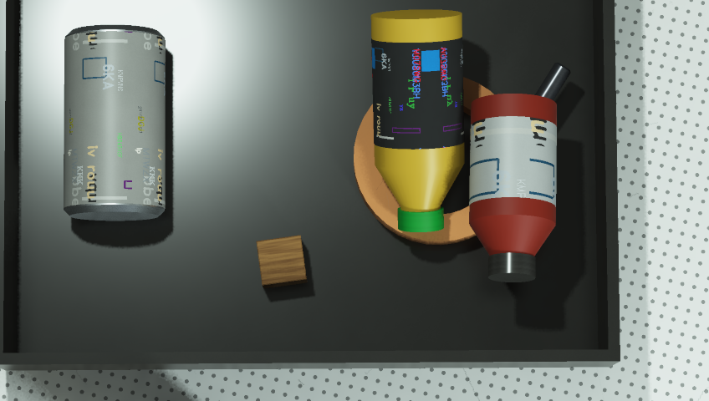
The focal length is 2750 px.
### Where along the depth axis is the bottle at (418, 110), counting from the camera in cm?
175 centimeters

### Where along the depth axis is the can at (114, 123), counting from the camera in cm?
177 centimeters

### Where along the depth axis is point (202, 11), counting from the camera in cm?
185 centimeters

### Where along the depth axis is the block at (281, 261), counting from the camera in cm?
180 centimeters

